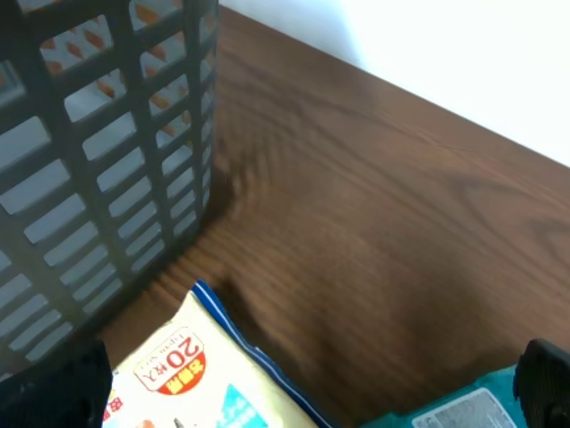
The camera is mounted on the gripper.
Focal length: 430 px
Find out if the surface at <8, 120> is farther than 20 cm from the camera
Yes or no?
no

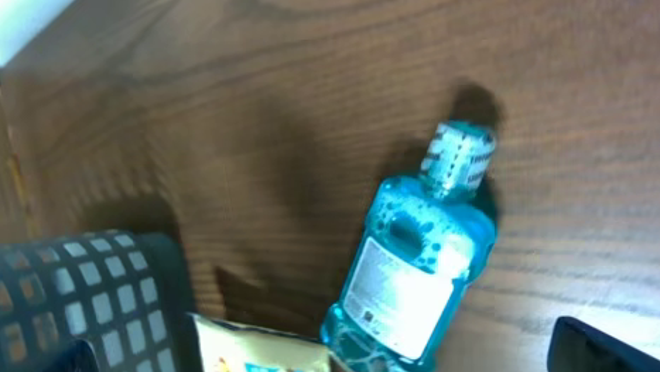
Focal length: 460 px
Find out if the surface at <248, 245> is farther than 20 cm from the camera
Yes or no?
yes

